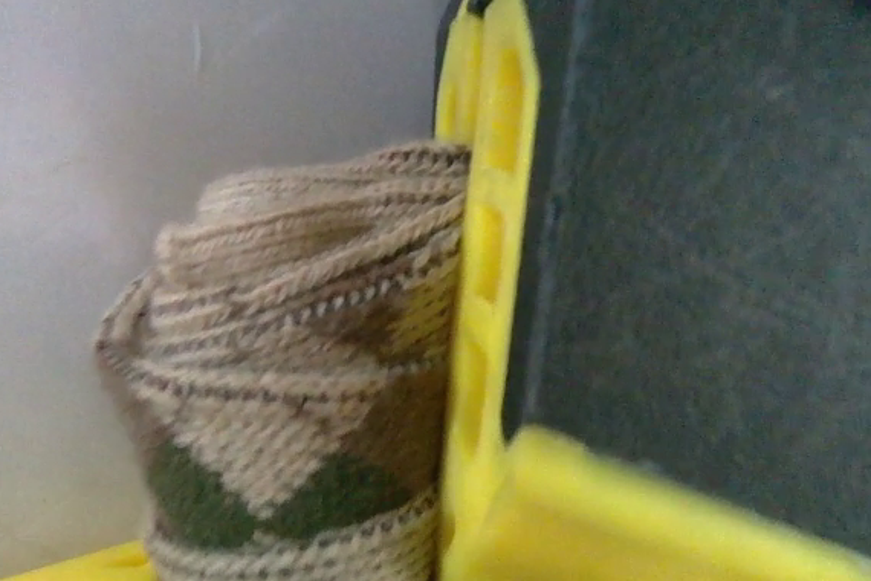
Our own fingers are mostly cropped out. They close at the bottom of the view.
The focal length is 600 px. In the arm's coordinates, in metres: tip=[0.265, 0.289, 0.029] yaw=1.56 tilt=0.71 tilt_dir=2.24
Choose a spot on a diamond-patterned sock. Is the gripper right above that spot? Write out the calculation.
Diamond-patterned sock: pixel (292, 436)
Going straight down, the gripper lands at: (387, 557)
Offset right in the picture ~ -0.028 m
Offset up in the picture ~ 0.027 m
Picture right, in the arm's axes = (cos(yaw), sin(yaw)) = (cos(1.56), sin(1.56)) = (0.011, 1.000)
Picture up, in the arm's axes = (-sin(yaw), cos(yaw)) = (-1.000, 0.011)
Move = offset right * picture right + offset up * picture up = -0.028 * (0.011, 1.000) + 0.027 * (-1.000, 0.011) = (-0.027, -0.028) m
Target = tip + move = (0.265, 0.289) + (-0.027, -0.028) = (0.238, 0.261) m
Length of the move = sqrt((-0.027)**2 + (-0.028)**2) = 0.039 m
Lined up (within 0.02 m)? 0.039 >= 0.02, so no
